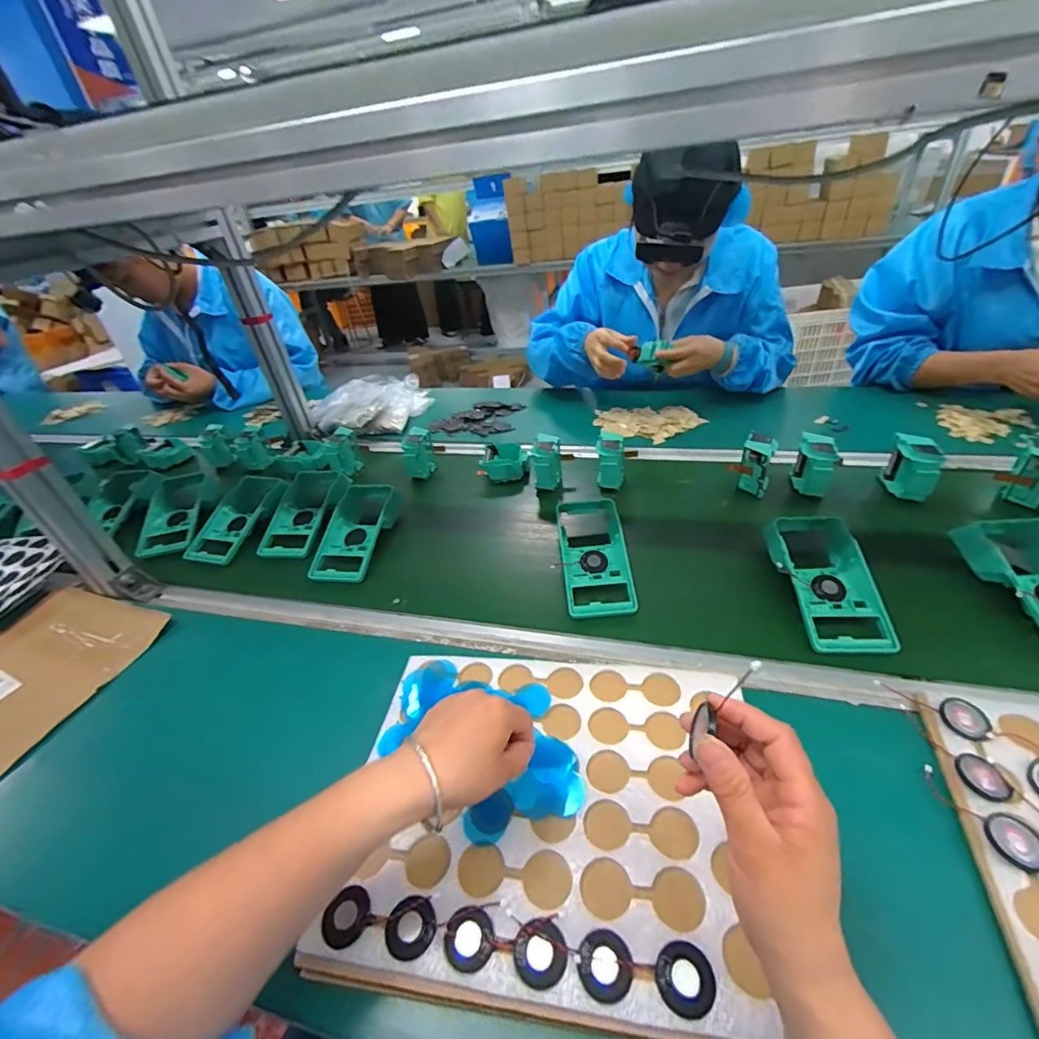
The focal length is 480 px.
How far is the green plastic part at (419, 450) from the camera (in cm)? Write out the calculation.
Opposite edges: (412, 426), (424, 481)
Actual span ≈ 9.9 cm
Span in pixels = sqrt((424 - 412)^2 + (481 - 426)^2) = 56 px
Distance = focal length * actual span / span in pixels = 480 * 9.9 / 56 = 84.9 cm
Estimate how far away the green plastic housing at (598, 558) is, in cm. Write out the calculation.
Opposite edges: (588, 499), (603, 617)
Actual span ≈ 15.2 cm
Span in pixels = sqrt((603 - 588)^2 + (617 - 499)^2) = 119 px
Distance = focal length * actual span / span in pixels = 480 * 15.2 / 119 = 61.3 cm
